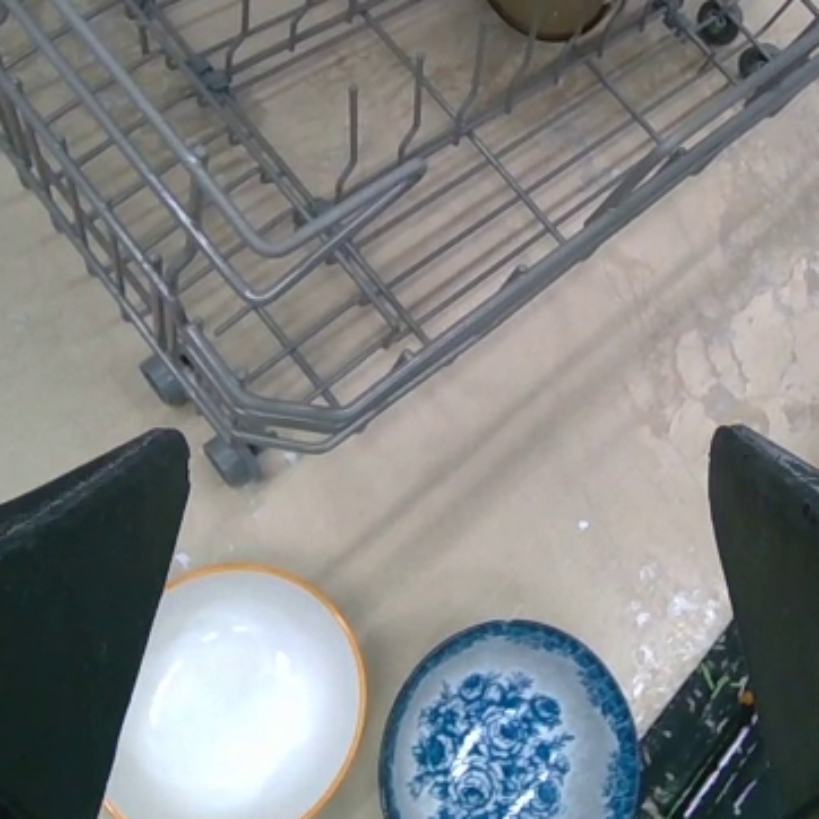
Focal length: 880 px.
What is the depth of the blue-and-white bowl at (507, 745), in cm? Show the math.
Actual size: about 11.4 cm
Opposite edges: (385, 727), (634, 727)
Apparent size = 634 - 385 = 249 px
Distance = focal length * actual size / apparent size = 880 * 11.4 / 249 = 40.3 cm
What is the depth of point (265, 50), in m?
0.54
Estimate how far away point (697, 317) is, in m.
0.57
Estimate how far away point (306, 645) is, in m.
0.40
